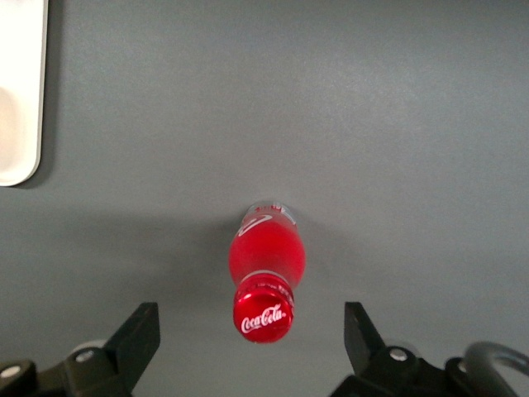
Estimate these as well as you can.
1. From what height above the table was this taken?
approx. 30.7 centimetres
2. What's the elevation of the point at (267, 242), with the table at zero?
approx. 12.9 centimetres
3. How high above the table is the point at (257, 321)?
approx. 18.8 centimetres
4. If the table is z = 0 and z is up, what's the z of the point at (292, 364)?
approx. 0.0 centimetres
